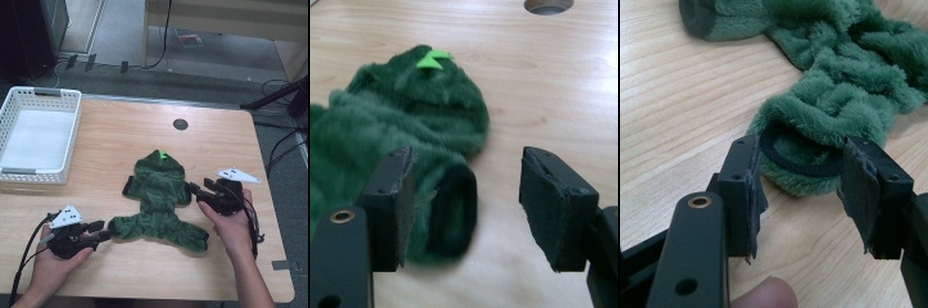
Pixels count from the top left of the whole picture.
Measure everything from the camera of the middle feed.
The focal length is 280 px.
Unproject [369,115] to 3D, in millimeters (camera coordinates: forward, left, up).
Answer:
(199, 69, 29)

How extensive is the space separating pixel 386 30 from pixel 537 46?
0.17 metres

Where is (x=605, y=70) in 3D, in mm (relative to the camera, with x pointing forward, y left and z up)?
(230, -113, 67)

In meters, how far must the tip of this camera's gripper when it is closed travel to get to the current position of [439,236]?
0.06

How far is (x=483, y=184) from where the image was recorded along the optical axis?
0.601 feet

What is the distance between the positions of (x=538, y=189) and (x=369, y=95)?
0.17 m

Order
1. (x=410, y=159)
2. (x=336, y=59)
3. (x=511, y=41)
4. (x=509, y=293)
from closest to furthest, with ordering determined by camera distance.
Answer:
(x=410, y=159) < (x=509, y=293) < (x=511, y=41) < (x=336, y=59)

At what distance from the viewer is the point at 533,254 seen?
0.506 feet

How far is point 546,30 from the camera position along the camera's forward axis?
10.74 inches

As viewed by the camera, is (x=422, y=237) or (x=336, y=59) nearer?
(x=422, y=237)

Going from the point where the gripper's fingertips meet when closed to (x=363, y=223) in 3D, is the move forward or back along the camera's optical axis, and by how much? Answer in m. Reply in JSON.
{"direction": "back", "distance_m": 0.048}

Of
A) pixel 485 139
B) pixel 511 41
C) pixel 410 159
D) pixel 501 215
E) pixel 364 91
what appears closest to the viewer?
pixel 410 159

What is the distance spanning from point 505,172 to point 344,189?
0.351 ft

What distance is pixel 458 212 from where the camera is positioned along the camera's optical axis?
0.17 meters

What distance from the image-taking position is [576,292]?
0.14m

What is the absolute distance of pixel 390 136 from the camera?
7.35 inches

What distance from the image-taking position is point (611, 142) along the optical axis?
0.19 metres

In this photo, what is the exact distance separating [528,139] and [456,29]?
0.544 ft

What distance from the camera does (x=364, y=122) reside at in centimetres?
19.1

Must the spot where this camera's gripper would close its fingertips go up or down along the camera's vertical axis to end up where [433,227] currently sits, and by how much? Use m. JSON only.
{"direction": "down", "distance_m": 0.034}

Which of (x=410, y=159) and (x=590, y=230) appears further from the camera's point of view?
(x=410, y=159)

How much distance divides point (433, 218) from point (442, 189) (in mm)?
19

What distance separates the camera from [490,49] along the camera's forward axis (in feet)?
0.88

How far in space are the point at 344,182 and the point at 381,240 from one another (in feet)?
0.40

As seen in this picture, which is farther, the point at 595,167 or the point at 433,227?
the point at 595,167

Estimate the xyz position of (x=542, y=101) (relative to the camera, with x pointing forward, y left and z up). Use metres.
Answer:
(0.219, -0.060, 0.040)

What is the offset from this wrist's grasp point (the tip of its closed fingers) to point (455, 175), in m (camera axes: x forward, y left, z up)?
(0.057, 0.007, -0.006)
